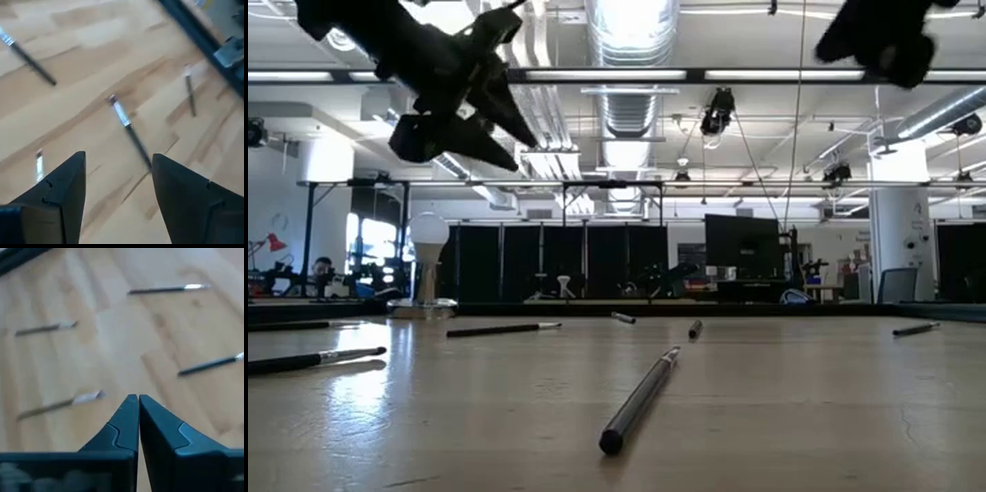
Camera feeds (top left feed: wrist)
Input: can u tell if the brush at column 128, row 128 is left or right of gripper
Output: right
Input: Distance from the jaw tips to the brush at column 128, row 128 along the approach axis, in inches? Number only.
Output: 8.8
